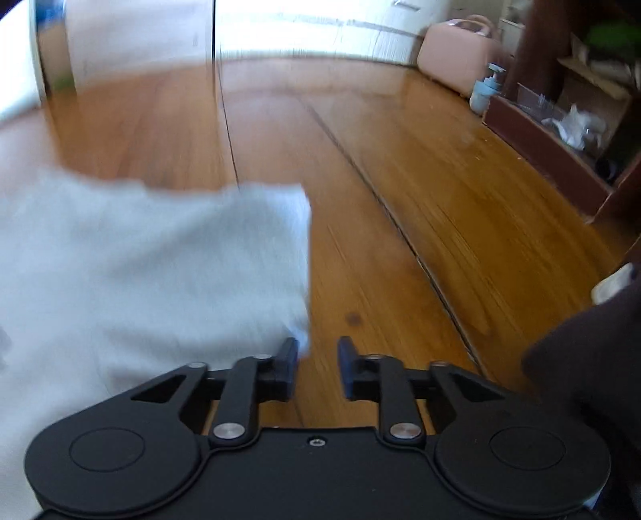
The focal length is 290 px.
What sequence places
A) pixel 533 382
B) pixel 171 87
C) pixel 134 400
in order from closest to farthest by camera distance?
pixel 134 400 → pixel 533 382 → pixel 171 87

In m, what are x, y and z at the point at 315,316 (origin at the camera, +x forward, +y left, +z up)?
(0.199, -0.001, -0.023)

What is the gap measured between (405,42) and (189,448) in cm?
114.2

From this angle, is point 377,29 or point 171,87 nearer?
point 171,87

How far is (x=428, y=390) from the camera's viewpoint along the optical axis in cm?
8.6

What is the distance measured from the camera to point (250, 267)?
0.208m

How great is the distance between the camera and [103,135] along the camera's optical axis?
1.081 feet

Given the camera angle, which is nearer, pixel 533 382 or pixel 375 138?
pixel 533 382

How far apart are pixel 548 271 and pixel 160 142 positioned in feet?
1.611

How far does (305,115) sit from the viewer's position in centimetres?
39.1

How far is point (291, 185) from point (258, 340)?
0.547ft

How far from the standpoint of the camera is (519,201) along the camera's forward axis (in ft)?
1.134

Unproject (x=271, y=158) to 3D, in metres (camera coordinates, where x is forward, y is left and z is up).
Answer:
(0.307, 0.047, 0.134)

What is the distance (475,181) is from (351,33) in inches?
28.75

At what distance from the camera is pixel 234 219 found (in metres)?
0.228

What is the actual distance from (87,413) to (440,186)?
1.206 ft

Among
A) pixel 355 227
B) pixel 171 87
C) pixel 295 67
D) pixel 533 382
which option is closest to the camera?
pixel 533 382

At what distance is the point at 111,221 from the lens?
219mm

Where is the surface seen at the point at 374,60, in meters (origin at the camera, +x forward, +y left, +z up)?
(0.757, -0.192, 0.707)

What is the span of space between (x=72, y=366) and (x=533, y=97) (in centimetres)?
87.0

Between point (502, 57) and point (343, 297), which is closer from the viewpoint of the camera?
point (343, 297)

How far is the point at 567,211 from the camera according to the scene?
1.231ft

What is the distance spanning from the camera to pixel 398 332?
0.199 m
